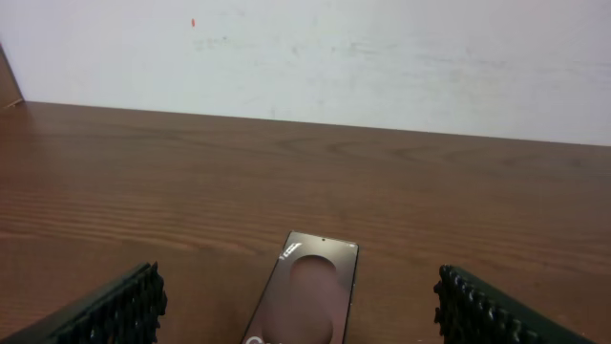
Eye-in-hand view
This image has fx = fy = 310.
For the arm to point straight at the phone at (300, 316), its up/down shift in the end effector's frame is 15.2 cm down.
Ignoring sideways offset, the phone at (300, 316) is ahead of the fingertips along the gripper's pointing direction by 11.0 cm.
